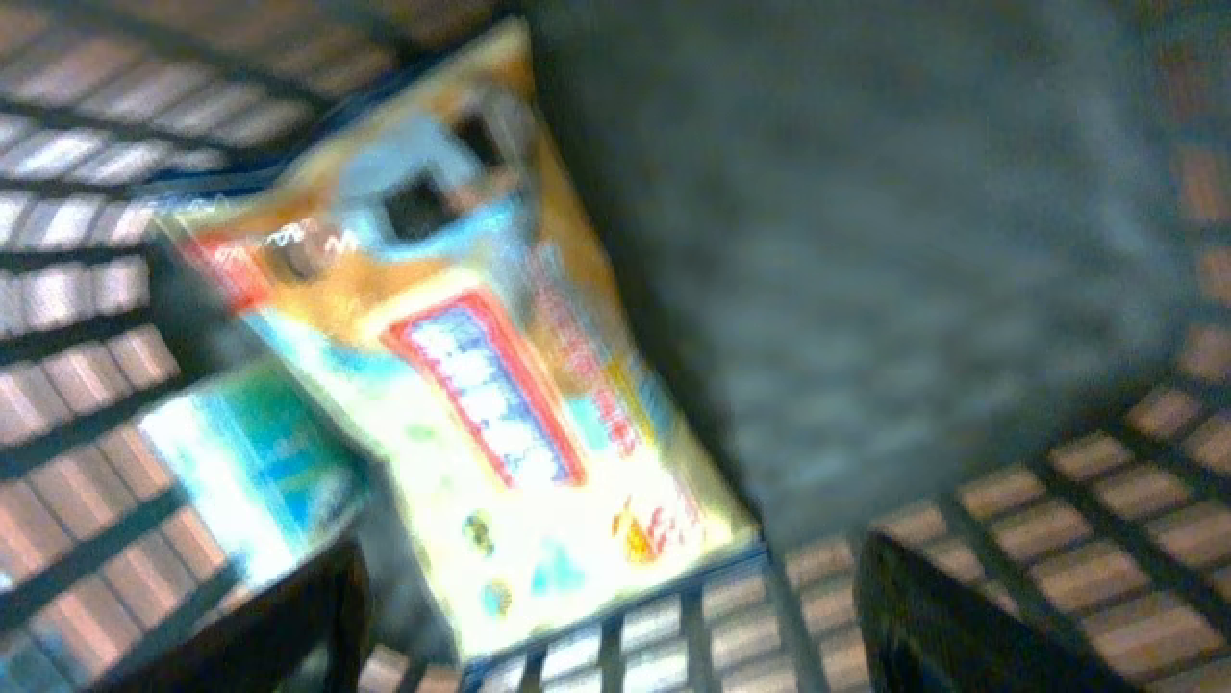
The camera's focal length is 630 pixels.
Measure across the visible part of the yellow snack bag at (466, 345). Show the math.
Physical size ≈ 20.2 cm
Opposite edges: (345, 130), (612, 605)
Size in pixels = √((612 − 345)² + (605 − 130)²) = 545 px
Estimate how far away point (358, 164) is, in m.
0.194
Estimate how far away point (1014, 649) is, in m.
0.065
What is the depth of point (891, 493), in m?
0.260
